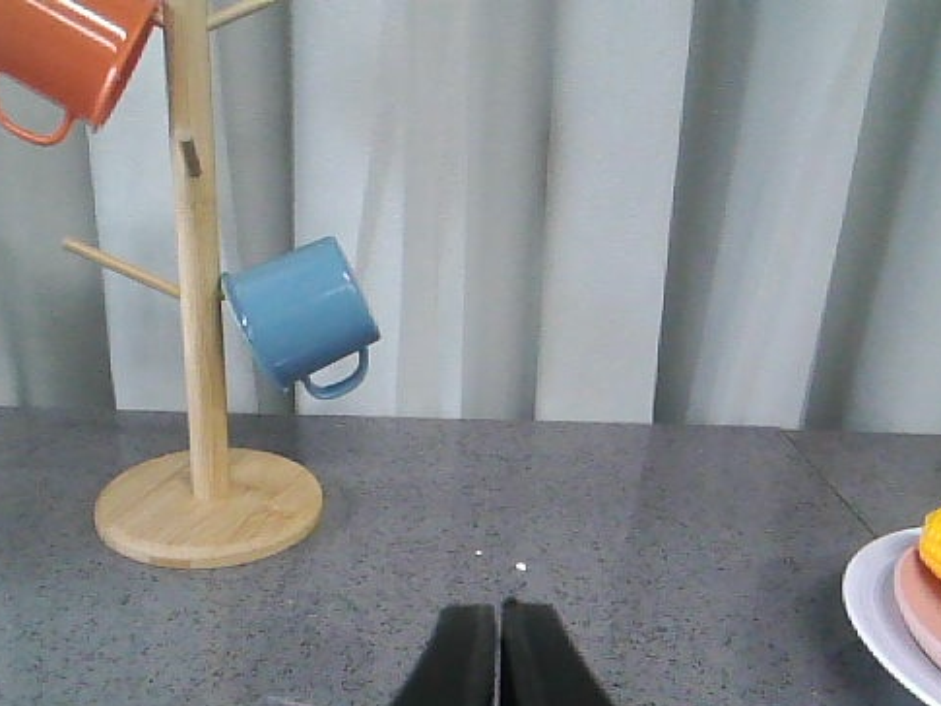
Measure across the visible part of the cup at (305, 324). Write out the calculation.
Actual size ≈ 6.5 cm
Edges: (253, 348), (363, 298)
Size in the image = √((363 − 253)² + (348 − 298)²) = 121 px
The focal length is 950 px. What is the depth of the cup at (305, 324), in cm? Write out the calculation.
Distance = focal length × actual size ÷ size in the image = 950 × 6.5 ÷ 121 = 51.0 cm
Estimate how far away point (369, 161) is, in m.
0.653
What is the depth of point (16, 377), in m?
0.715
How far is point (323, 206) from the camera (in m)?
0.669
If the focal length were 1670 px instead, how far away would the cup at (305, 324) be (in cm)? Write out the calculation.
Distance = focal length × actual size ÷ size in the image = 1670 × 6.5 ÷ 121 = 89.7 cm
